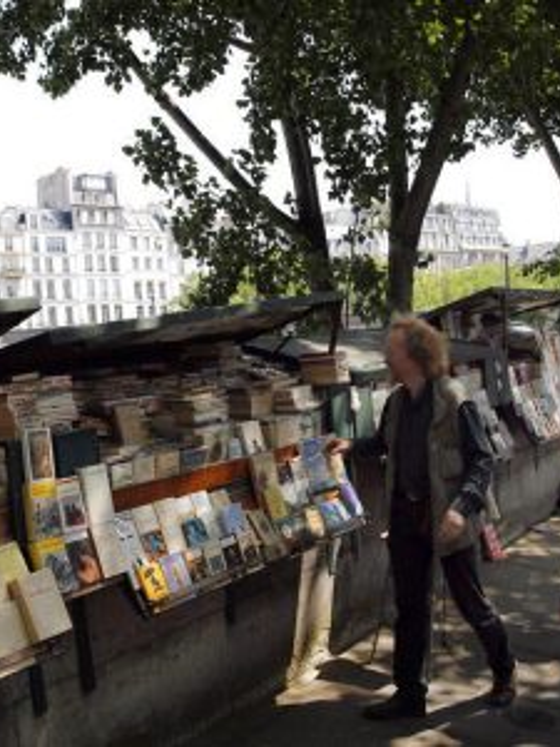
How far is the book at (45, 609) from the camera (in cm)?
379.7
